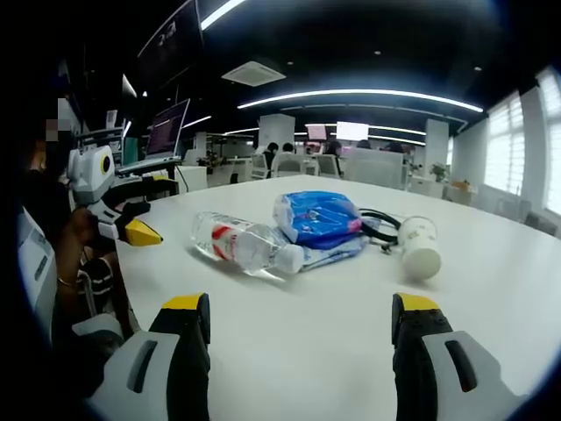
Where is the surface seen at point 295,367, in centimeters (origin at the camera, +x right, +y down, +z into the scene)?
(-0.3, 11.8, 10.6)

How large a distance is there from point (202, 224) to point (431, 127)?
5.899 metres

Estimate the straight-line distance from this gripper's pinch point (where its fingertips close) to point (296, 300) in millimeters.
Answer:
68

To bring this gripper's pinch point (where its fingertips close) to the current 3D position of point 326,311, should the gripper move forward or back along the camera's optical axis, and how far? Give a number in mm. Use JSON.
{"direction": "forward", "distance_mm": 39}

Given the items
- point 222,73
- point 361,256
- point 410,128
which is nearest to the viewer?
point 361,256

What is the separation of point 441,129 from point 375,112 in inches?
82.07

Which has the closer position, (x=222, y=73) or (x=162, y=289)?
(x=162, y=289)

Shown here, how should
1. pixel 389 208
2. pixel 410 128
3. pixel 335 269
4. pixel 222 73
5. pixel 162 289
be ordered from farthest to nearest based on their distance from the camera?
1. pixel 410 128
2. pixel 222 73
3. pixel 389 208
4. pixel 335 269
5. pixel 162 289

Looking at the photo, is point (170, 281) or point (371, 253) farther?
point (371, 253)

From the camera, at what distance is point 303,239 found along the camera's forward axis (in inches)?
10.74

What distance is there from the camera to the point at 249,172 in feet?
12.854

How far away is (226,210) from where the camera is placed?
458 mm

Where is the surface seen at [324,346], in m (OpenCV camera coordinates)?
(0.022, 0.113, 0.126)

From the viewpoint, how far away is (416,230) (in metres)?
0.224

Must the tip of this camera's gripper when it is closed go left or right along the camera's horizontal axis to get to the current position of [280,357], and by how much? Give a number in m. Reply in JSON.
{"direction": "left", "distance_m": 0.026}

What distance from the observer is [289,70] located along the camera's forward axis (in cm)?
284.0

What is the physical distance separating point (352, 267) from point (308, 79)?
414.1 centimetres

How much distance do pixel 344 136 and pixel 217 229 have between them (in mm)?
3569

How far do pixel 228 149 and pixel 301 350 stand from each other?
17.387 feet

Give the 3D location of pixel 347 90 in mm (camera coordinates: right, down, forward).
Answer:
(1090, -2758, 3415)

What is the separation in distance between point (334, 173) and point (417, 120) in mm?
3984

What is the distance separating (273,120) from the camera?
457.1 centimetres

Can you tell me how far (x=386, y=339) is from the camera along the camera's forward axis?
0.416 ft

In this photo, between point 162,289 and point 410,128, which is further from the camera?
point 410,128

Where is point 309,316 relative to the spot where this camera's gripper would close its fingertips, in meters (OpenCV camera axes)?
(-0.001, 0.046, 0.034)

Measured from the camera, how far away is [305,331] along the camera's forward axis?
0.466ft

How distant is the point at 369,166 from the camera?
1.402 m
